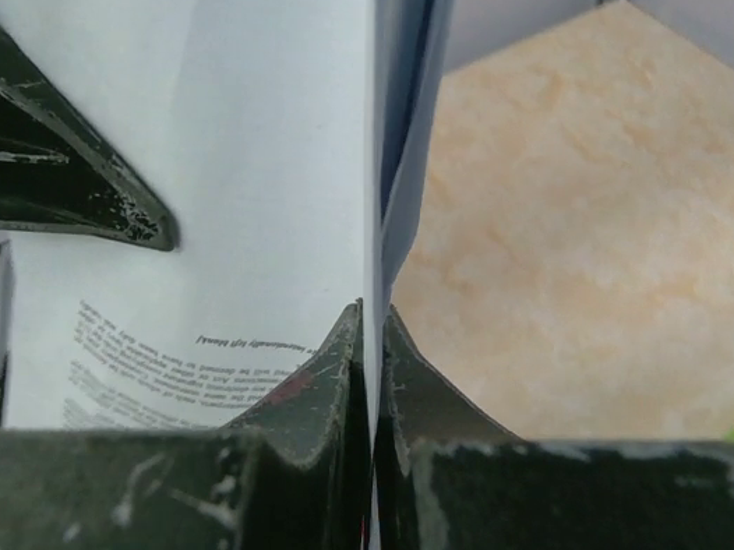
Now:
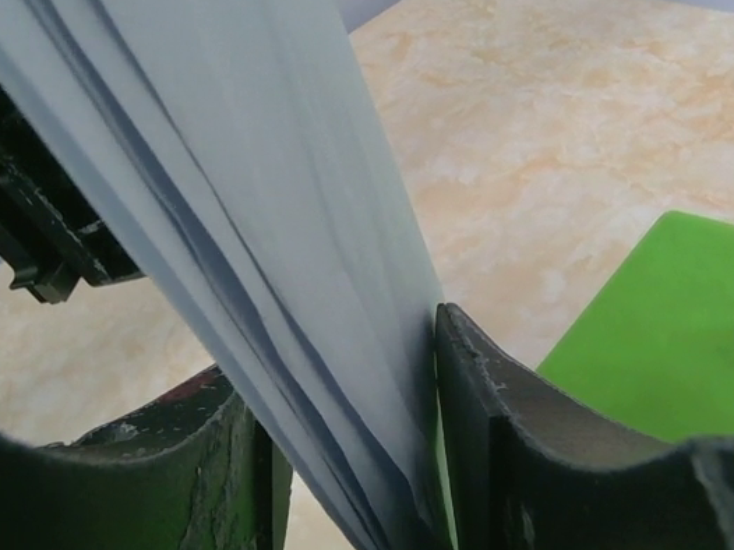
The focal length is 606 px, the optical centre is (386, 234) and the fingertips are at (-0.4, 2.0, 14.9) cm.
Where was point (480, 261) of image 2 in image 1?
[608, 379]
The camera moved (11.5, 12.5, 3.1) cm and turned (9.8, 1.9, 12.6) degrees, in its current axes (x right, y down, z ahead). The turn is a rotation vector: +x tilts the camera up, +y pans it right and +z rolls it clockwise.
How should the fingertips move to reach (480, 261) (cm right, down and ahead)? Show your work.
Match in image 1: (608, 379)
Lens distortion: small
With the camera's turn undone = (608, 379) rotated by (-9.8, -1.9, -12.6) degrees = (635, 438)
Shift in y = 438 - 261 = 177 px
Pixels from centre = 438 - 234 = 204 px
Depth = (focal length × move down - pixels from centre × move ahead) / shift = (606 × 12.5 - 204 × 3.1) / 177 = (7575 - 632.4) / 177 = 6942.6 / 177 = 39.2 cm
Right of the camera = (x - centre x) × depth / focal length = (480 - 386) × 39.2 / 606 = 6.1 cm
Down from the camera = (y - centre y) × depth / focal length = (261 - 234) × 39.2 / 606 = 1.7 cm
Offset = (right, down, depth) - fingertips = (6.1, 1.7, 39.2) - (-0.4, 2.0, 14.9) = (6.5, -0.3, 24.3) cm
Would the fingertips close on that exact spot? no
